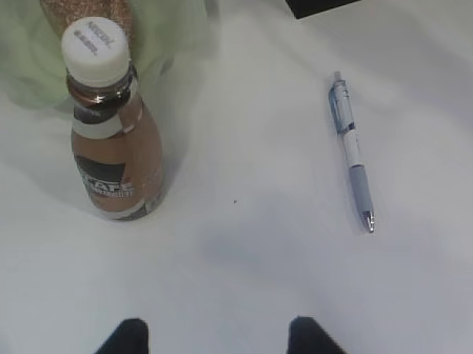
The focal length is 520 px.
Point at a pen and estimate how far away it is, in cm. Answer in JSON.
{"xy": [338, 96], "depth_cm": 43.7}
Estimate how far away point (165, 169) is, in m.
0.412
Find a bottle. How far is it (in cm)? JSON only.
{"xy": [116, 141], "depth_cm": 30.1}
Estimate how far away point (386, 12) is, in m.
0.489
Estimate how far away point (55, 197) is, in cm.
39.7
